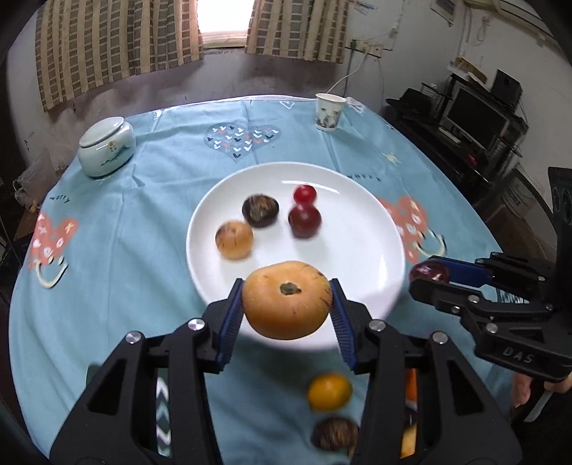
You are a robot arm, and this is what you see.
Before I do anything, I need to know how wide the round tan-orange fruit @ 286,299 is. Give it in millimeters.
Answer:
My estimate is 44 mm.
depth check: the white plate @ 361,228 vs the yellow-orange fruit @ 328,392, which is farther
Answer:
It's the white plate.
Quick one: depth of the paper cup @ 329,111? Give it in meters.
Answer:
Its depth is about 0.443 m.
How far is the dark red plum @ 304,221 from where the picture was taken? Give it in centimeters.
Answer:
I'd estimate 25.2 cm.
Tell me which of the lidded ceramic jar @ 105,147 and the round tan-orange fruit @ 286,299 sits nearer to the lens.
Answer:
The round tan-orange fruit is nearer.
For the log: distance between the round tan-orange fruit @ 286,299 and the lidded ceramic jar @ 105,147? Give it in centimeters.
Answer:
About 41.5 cm.
